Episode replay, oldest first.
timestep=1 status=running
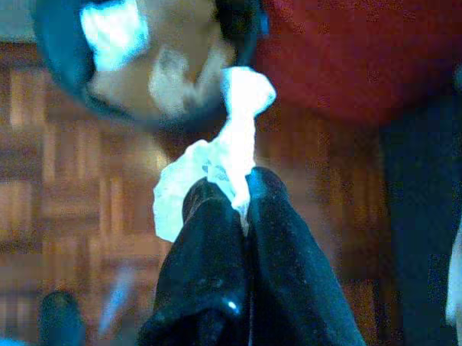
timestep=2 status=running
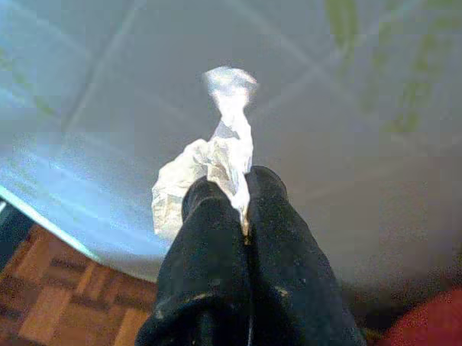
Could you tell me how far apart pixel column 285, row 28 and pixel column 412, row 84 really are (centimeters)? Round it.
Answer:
around 9 cm
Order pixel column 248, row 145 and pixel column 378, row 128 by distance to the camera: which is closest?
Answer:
pixel column 248, row 145
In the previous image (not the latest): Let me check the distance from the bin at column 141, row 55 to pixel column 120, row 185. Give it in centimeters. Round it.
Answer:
around 29 cm
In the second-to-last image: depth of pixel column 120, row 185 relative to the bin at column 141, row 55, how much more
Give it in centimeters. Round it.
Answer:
around 18 cm
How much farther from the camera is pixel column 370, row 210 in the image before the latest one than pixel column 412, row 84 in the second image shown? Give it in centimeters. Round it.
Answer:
45 cm
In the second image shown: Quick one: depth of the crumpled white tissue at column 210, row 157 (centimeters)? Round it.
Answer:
around 9 cm
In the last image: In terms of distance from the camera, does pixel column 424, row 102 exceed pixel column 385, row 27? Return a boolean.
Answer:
true
